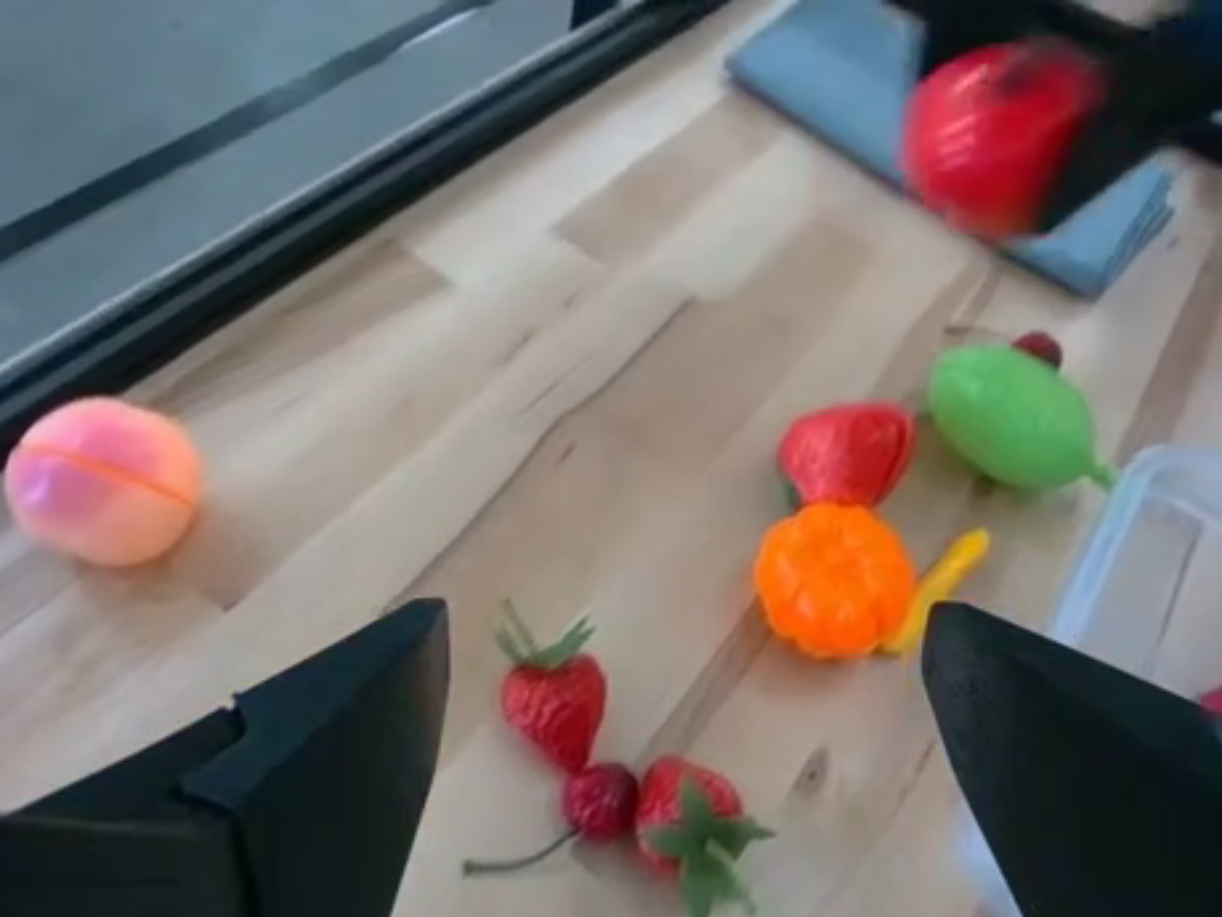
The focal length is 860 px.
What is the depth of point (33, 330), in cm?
134.6
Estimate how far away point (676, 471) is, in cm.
33.4
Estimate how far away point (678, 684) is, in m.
0.286
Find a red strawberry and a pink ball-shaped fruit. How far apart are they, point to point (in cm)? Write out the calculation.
Red strawberry: pixel (556, 681), depth: about 25.4 cm
Pink ball-shaped fruit: pixel (107, 469), depth: about 25.3 cm
Gap in the image plane: about 14.7 cm
Depth gap = 25.4 - 25.3 = 0.1 cm
Straight-line distance = sqrt(gap in the image plane^2 + depth gap^2) = sqrt(14.7^2 + 0.1^2) = 14.7 cm
